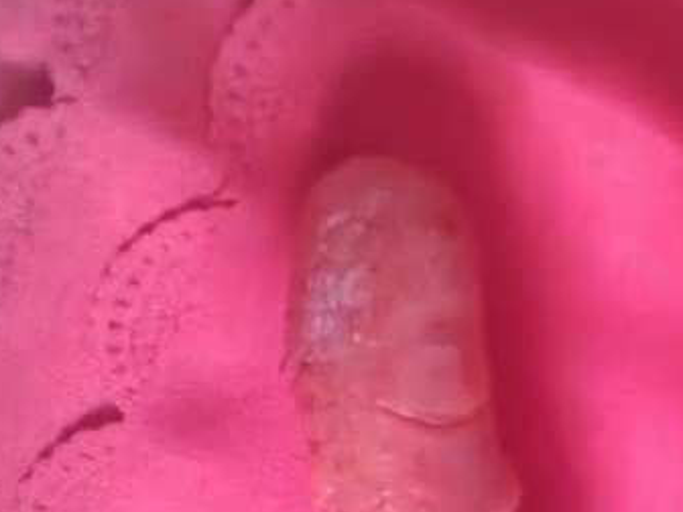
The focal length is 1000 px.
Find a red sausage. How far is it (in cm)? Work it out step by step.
Location: (415, 486)
Edges: (316, 504), (505, 458)
Apparent span = √((505 − 316)² + (504 − 458)²) = 195 px
Real span ≈ 2.6 cm
Depth = focal length × real span ÷ apparent span = 1000 × 2.6 ÷ 195 = 13.3 cm
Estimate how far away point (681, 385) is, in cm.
15.5
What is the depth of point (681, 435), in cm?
15.7
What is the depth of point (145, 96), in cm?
14.0
